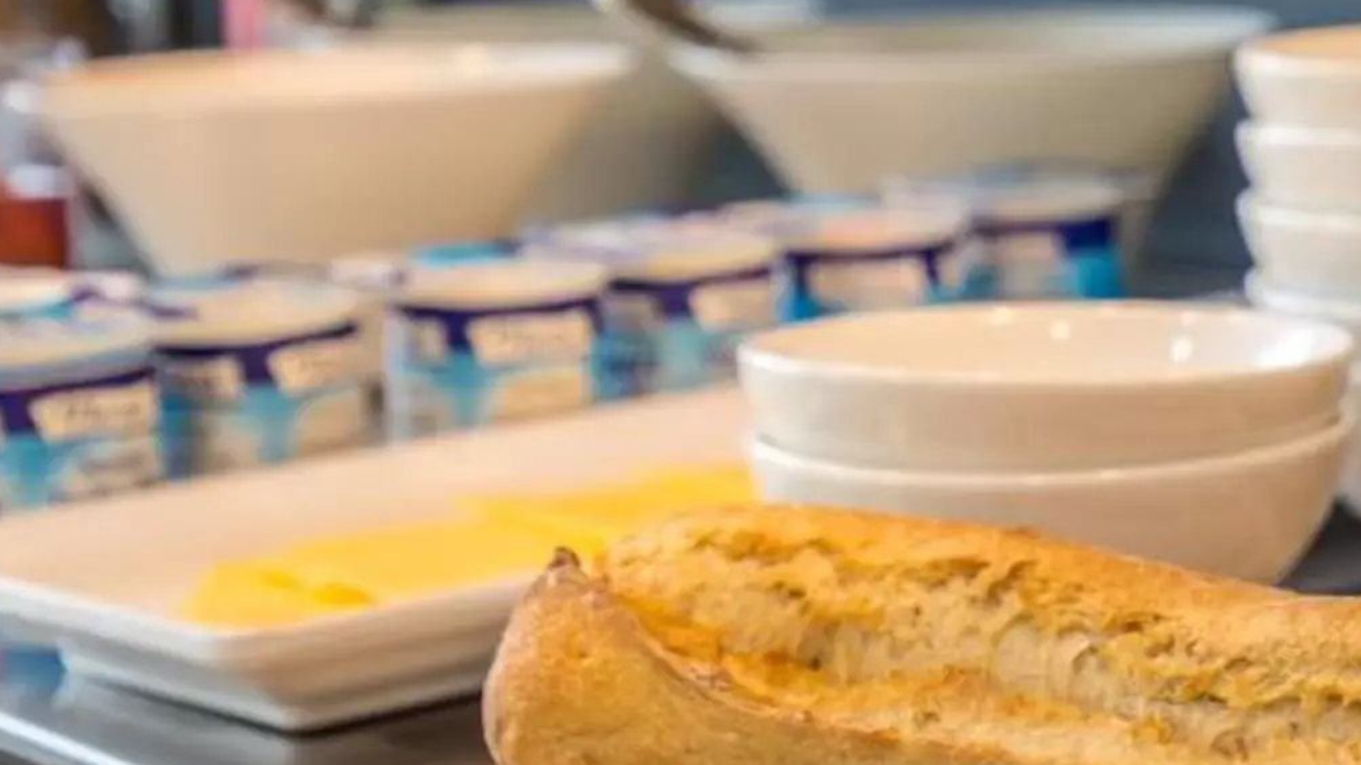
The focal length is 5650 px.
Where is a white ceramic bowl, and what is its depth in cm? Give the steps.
Pixel: (1041, 387)
Opposite edges: (750, 387), (1349, 379)
Apparent size = sqrt((1349 - 750)^2 + (387 - 379)^2) = 599 px
Real size ≈ 13.4 cm
Distance = focal length * real size / apparent size = 5650 * 13.4 / 599 = 126.4 cm
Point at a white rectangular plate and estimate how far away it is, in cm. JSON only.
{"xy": [231, 517], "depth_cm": 144.6}
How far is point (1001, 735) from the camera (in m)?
1.106
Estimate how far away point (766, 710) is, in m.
1.116
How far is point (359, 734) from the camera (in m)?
1.317
